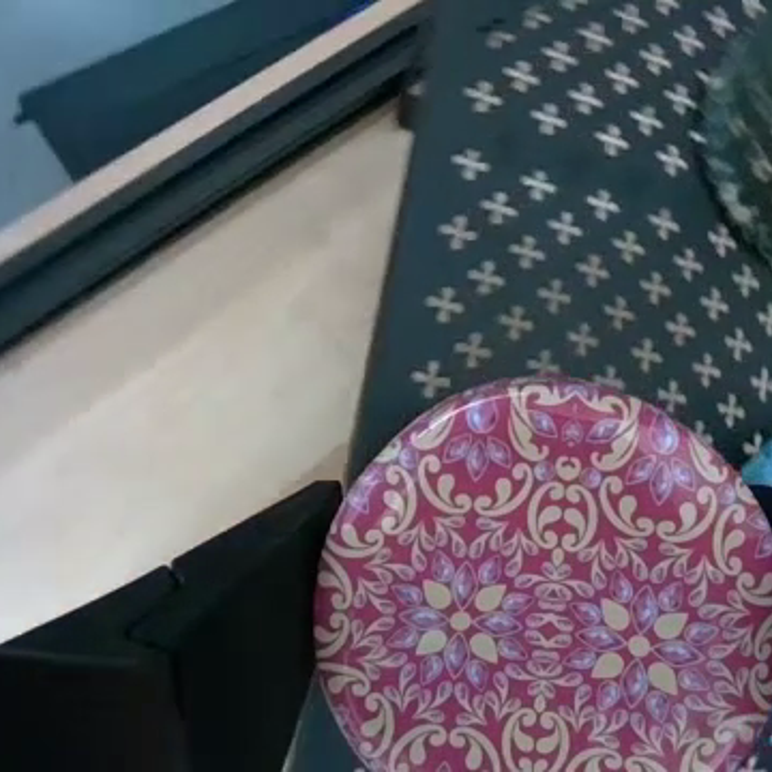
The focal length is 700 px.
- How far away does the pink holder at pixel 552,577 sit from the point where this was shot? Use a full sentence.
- The camera depth at the pink holder at pixel 552,577 is 8.5 cm.
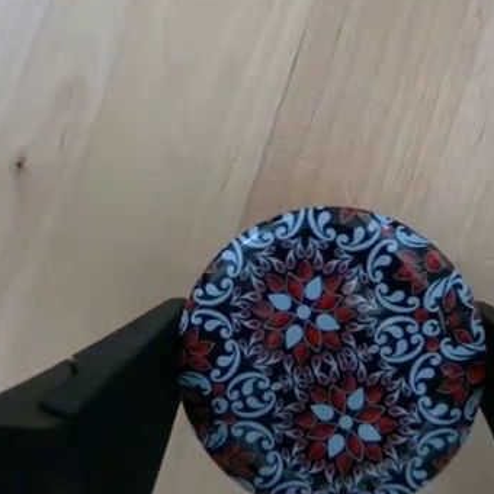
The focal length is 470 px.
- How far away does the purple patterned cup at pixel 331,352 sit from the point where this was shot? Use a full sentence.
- The camera depth at the purple patterned cup at pixel 331,352 is 9.2 cm.
